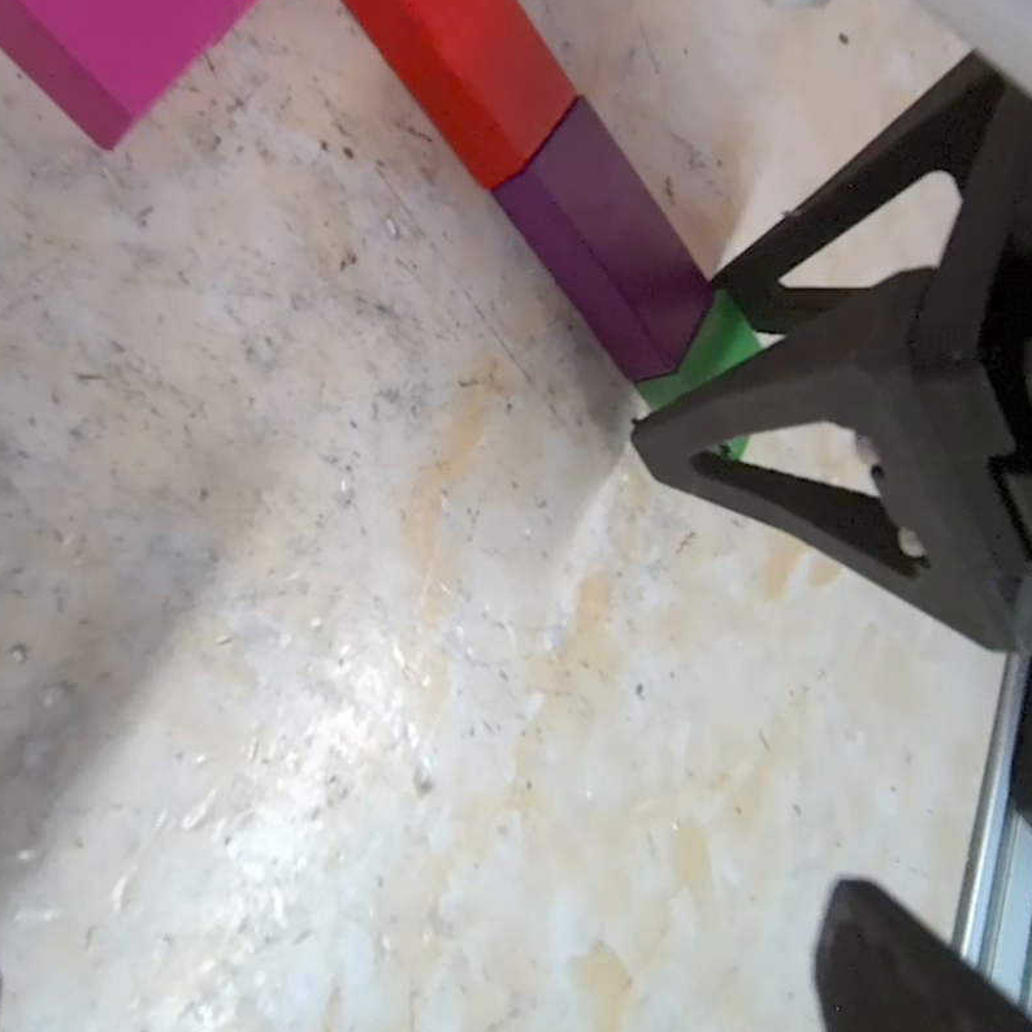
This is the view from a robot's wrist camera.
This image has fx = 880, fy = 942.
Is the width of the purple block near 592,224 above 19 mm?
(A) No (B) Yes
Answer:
B
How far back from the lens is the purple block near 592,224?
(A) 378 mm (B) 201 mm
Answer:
B
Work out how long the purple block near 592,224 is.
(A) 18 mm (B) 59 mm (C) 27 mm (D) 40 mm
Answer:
B
